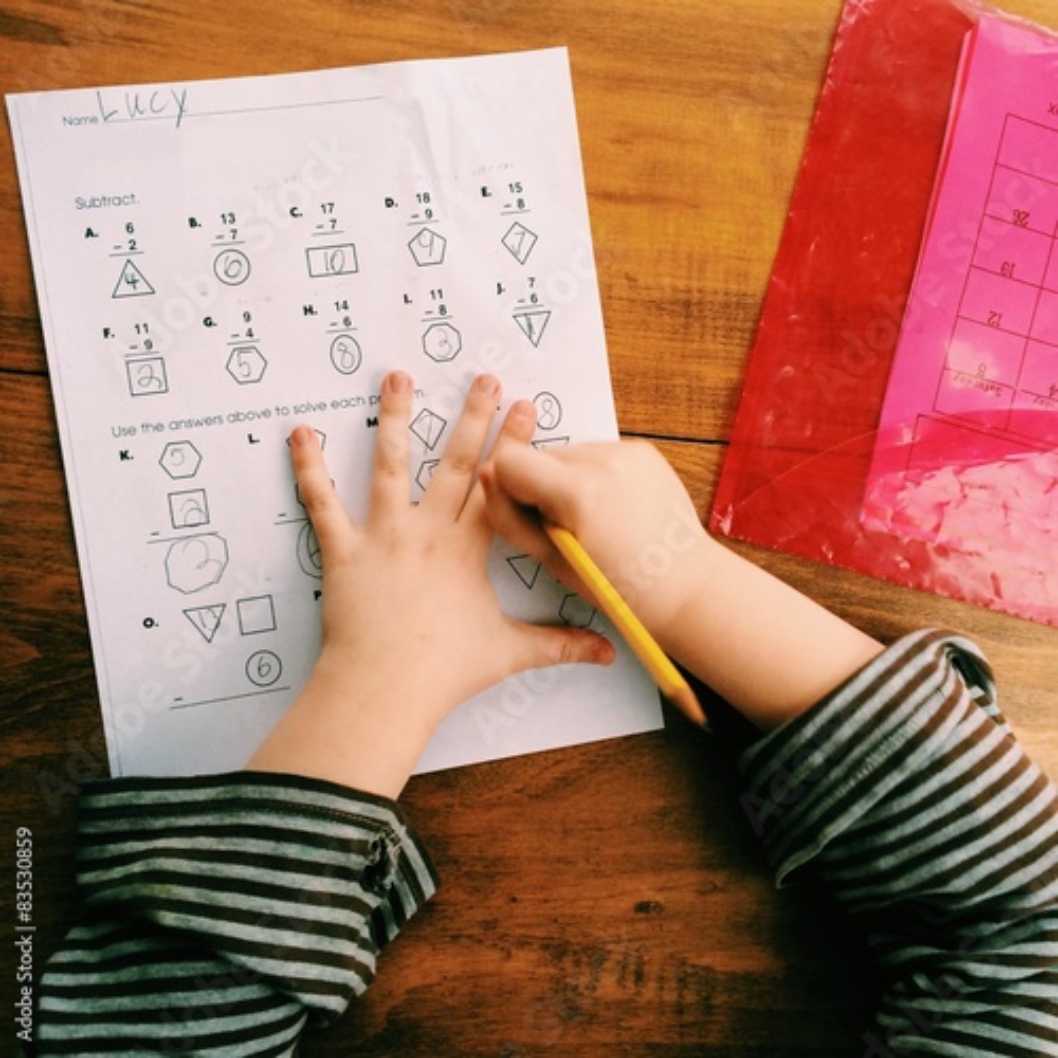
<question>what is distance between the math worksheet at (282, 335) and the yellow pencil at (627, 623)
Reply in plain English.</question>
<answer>180 millimeters or so.</answer>
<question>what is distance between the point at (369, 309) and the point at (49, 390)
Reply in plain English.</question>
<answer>129 millimeters or so.</answer>
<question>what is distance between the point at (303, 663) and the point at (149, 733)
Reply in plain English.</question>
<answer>66 millimeters or so.</answer>
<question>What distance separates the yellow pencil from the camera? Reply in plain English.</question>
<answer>Roughly 575 millimeters.</answer>
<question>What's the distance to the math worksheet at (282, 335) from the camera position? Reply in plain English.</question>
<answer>Depth: 619 millimeters.</answer>
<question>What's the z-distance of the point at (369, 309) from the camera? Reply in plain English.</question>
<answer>Around 623 millimeters.</answer>
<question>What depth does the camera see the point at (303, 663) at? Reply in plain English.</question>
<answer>It's roughly 620 millimeters from the lens.</answer>
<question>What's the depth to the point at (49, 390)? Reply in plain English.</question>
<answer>About 613 millimeters.</answer>
